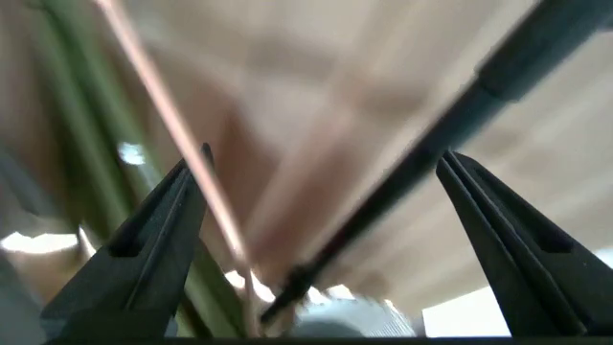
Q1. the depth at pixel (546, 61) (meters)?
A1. 0.122 meters.

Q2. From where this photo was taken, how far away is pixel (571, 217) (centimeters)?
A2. 60.5 centimeters.

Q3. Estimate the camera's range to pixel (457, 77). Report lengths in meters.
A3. 0.367 meters.

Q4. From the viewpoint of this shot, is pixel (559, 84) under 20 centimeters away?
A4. No.

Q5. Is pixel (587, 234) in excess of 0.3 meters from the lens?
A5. Yes.

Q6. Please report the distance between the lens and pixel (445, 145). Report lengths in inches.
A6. 6.5 inches.

